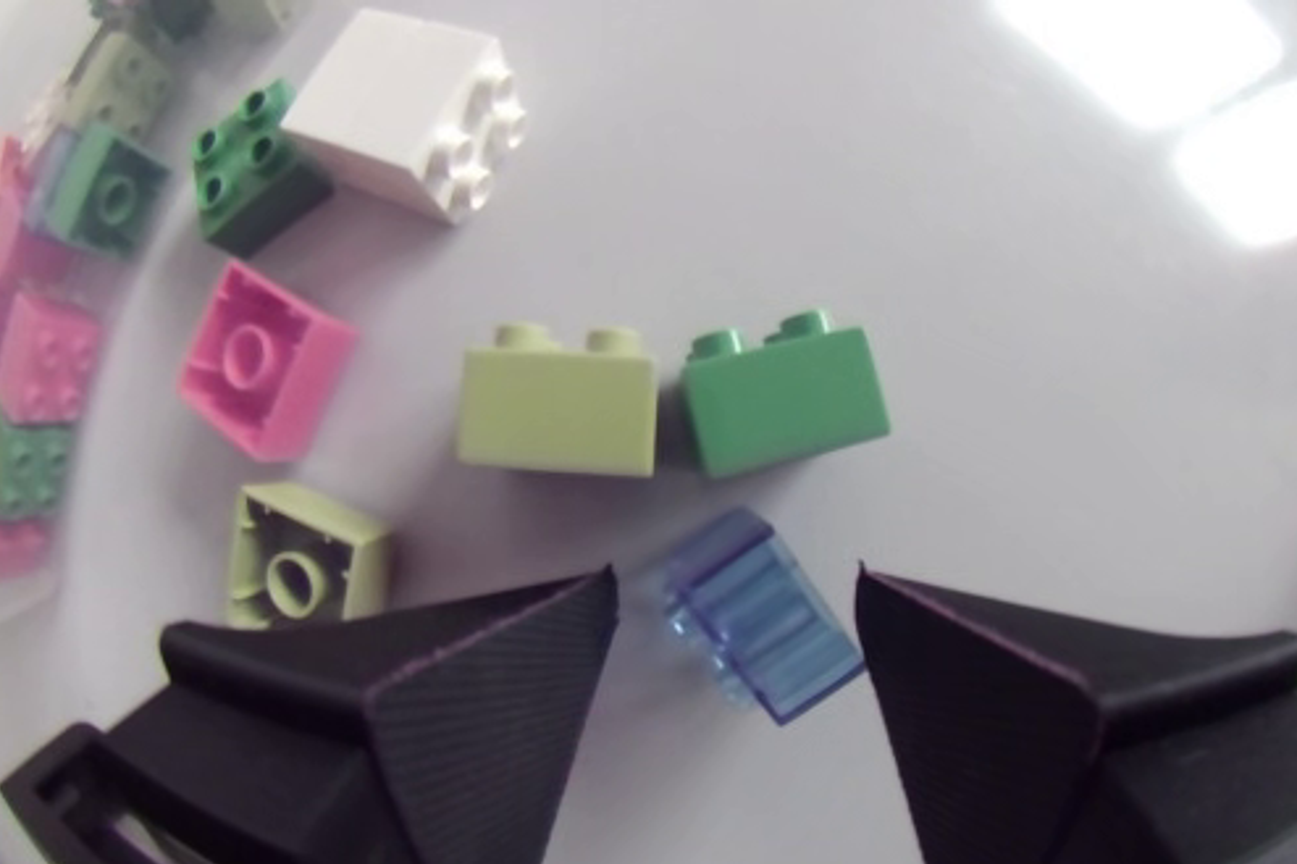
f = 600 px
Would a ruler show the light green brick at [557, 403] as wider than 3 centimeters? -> No.
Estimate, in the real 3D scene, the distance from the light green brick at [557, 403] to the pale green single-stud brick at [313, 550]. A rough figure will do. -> 6 centimeters.
